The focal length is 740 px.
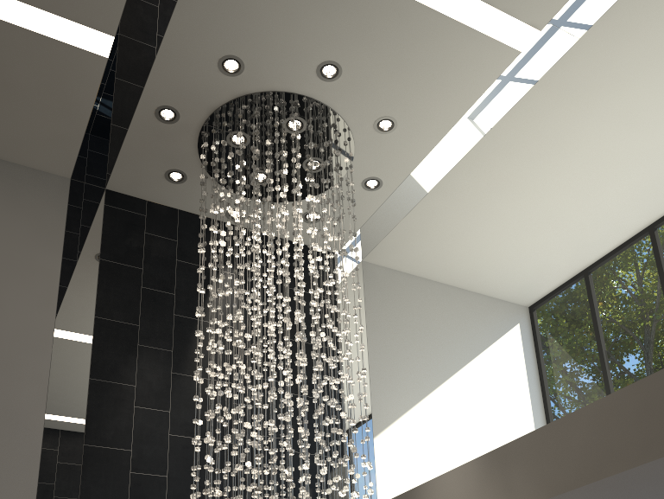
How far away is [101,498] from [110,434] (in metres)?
0.52

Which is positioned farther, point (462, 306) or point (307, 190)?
point (462, 306)

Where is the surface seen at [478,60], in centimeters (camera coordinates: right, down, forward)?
(108, -133, 592)

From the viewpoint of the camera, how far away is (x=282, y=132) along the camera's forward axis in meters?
6.05

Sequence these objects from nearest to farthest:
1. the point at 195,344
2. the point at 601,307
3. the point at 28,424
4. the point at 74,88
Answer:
1. the point at 28,424
2. the point at 74,88
3. the point at 195,344
4. the point at 601,307

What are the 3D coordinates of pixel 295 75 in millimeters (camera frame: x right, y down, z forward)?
(-267, -1239, 5961)

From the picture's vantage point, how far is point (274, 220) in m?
6.84

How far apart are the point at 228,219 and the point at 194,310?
1060mm

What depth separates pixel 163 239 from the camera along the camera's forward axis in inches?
272

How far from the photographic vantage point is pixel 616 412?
443 centimetres

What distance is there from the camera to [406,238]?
7690 millimetres

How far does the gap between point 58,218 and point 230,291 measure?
2.01 m

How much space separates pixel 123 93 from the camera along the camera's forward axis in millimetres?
6039

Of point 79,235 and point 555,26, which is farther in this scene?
point 79,235

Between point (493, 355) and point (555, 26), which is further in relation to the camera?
point (493, 355)

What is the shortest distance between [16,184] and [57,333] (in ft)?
4.48

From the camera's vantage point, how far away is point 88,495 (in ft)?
17.5

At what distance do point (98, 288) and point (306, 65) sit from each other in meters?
2.44

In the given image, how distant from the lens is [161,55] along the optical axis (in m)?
5.77

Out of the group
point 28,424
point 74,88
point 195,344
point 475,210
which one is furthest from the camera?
point 475,210

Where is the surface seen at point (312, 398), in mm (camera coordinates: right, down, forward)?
(-185, 1352, 6770)

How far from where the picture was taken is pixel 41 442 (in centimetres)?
541

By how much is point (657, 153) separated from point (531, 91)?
1.48 metres
